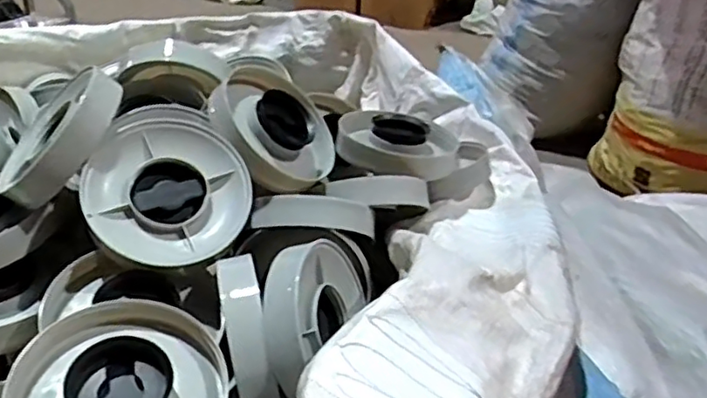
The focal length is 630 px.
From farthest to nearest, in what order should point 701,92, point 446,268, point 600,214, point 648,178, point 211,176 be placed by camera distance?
point 648,178 → point 701,92 → point 600,214 → point 211,176 → point 446,268

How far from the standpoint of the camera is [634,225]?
1063 mm

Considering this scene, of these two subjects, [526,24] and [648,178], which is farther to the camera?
[526,24]

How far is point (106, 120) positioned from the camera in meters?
0.626

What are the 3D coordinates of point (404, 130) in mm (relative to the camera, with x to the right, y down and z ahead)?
(68, -91, 845)

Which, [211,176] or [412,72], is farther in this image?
[412,72]

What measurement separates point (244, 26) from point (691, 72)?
1310 mm

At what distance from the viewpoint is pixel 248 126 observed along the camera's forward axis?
71.1 cm

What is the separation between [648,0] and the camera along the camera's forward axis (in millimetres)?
2017

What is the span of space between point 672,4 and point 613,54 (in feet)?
1.434

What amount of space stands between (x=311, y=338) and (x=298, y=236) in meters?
0.154

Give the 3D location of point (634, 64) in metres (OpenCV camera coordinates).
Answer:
(0.938, -0.449, 2.113)

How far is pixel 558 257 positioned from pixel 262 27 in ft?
3.196

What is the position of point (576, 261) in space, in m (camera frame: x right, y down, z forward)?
(0.339, 0.095, 0.963)

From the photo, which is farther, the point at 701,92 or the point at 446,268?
the point at 701,92

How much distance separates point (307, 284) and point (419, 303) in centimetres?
10.8

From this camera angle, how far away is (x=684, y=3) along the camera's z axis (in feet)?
5.876

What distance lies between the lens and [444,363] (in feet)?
1.648

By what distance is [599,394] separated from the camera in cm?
65.2

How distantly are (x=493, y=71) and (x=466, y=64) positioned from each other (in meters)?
1.234

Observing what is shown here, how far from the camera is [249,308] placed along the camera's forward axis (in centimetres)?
55.1

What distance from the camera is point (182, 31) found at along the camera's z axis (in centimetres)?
152.5

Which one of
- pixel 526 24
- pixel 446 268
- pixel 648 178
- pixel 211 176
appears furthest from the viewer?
pixel 526 24
